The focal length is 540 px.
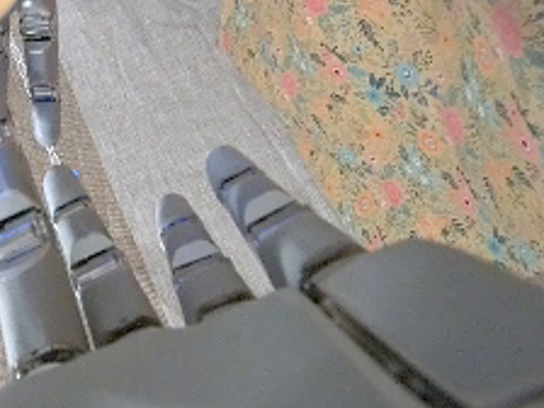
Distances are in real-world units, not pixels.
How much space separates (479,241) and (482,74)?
0.14 metres

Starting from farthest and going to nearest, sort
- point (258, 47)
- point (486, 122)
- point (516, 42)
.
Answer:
point (258, 47)
point (486, 122)
point (516, 42)

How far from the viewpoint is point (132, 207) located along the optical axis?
24.18 inches

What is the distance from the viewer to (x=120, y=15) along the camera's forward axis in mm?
706

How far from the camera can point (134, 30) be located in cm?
70.0

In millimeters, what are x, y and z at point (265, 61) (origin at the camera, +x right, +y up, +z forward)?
(-10, 128, 564)

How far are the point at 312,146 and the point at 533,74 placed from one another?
1.016 ft

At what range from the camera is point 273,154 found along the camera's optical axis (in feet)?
2.11

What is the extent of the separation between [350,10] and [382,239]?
0.640ft

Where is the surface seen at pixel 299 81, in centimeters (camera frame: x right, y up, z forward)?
(1.9, 9.7, 50.5)

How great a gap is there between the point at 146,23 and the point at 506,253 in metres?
0.48

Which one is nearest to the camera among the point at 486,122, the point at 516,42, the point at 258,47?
the point at 516,42

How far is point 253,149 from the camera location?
64.5 centimetres

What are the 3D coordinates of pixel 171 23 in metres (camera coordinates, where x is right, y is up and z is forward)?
(-0.128, 0.217, 0.706)

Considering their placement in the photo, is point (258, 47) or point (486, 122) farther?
point (258, 47)

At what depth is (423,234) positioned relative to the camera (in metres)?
0.49

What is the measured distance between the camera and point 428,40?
38.7 centimetres

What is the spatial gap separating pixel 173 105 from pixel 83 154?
12.3 centimetres

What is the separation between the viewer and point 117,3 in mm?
712

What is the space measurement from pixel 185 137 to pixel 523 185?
38.3 centimetres

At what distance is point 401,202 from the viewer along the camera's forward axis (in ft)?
1.65

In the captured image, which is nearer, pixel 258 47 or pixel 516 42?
pixel 516 42
